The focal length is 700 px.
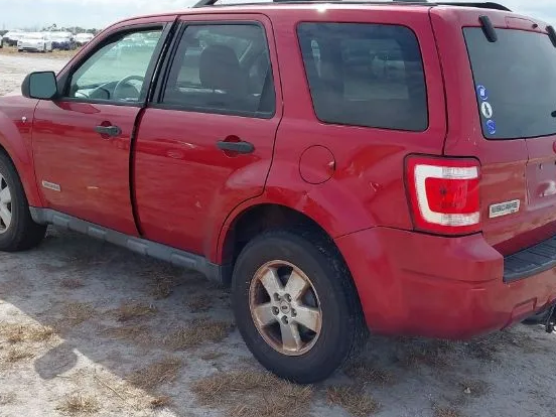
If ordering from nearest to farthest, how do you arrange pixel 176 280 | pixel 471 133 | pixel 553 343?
pixel 471 133 < pixel 553 343 < pixel 176 280

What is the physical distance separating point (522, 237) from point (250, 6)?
190 centimetres

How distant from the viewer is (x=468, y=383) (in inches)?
149

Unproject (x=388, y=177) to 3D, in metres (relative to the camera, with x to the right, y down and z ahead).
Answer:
(0.49, -0.14, 3.10)

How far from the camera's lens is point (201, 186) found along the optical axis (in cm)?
390

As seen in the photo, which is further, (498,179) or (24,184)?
(24,184)

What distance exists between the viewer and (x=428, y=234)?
3027mm

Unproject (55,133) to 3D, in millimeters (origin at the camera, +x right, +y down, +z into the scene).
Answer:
(-1519, -513, 4881)

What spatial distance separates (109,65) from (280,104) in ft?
5.55

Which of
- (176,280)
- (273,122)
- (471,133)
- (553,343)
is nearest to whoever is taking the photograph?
(471,133)

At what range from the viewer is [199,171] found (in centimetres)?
389

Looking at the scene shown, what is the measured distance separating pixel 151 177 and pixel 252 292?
1.00 metres

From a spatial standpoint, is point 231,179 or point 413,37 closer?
point 413,37

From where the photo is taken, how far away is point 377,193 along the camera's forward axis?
3.14 metres

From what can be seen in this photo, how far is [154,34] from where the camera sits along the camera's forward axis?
4.39m

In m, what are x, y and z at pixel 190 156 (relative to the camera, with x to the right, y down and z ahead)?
(-0.48, -0.29, 3.93)

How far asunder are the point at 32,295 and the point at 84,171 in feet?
3.00

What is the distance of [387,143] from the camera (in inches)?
122

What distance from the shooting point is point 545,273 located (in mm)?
3311

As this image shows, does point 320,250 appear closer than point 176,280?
Yes

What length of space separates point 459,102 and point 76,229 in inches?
118

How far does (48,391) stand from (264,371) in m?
1.11

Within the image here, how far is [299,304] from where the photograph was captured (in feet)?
11.6
